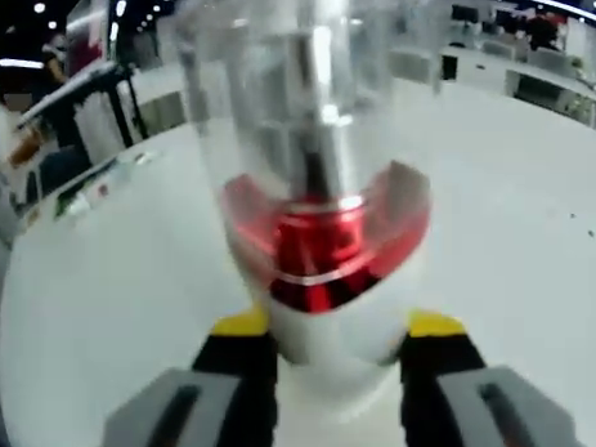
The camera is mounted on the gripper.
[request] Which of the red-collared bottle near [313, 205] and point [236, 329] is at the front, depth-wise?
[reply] the red-collared bottle near [313, 205]
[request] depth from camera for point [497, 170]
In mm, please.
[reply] roughly 267 millimetres
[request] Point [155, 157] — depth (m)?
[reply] roughly 0.412 metres
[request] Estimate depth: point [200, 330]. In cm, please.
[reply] roughly 17.1 centimetres
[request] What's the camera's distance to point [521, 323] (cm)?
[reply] roughly 12.9 centimetres
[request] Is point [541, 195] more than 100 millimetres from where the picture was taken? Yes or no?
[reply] yes
